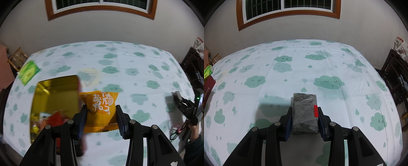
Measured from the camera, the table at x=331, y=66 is 8.4 inches away.
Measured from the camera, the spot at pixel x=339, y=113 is 4.9 inches away.
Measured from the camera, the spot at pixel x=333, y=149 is 1.7 inches away.
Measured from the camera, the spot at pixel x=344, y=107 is 5.2 inches away.
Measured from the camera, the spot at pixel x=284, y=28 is 31.4 inches away.
